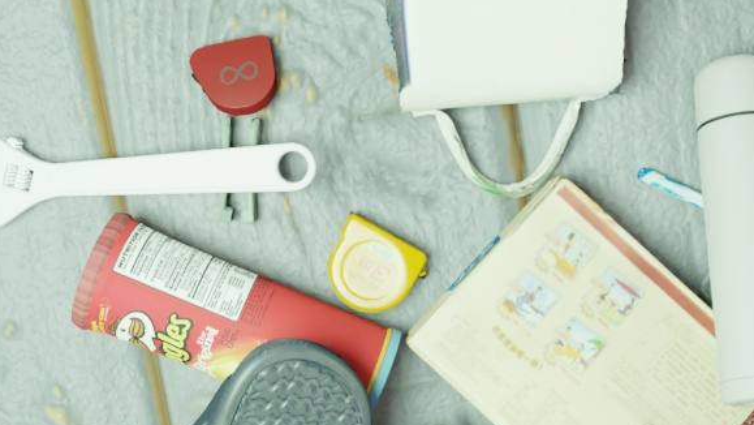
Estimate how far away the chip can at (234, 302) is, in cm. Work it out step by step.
Edges: (86, 262), (384, 389)
Real size across the line of sight ≈ 22.4 cm
Apparent size = √((384 - 86)² + (389 - 262)²) = 324 px
Focal length ≈ 1190 px
Depth = focal length × real size / apparent size = 1190 × 22.4 / 324 = 82.3 cm
